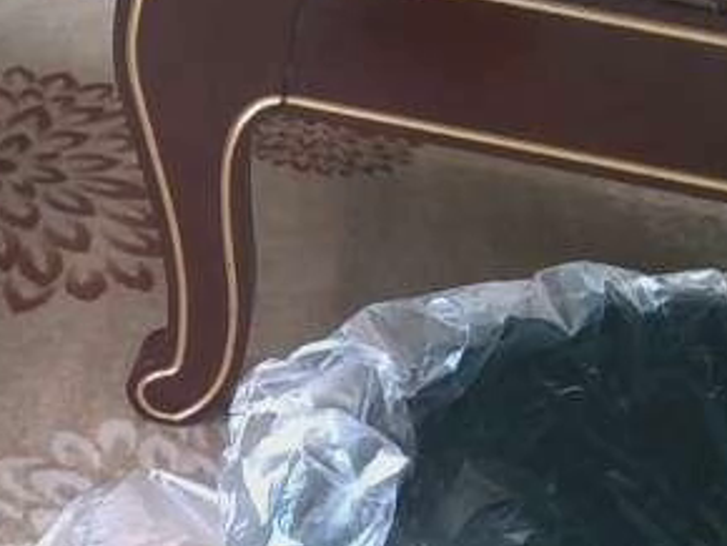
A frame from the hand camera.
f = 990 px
- the surface at (61,166) distance from lens: 1.203 m
- the surface at (354,121) distance from lens: 0.707 m
- the surface at (274,179) distance from lens: 1.284 m
- the surface at (302,266) distance from lens: 1.127 m
- the surface at (234,53) distance from lens: 0.686 m
- the surface at (660,204) distance from lens: 1.455 m
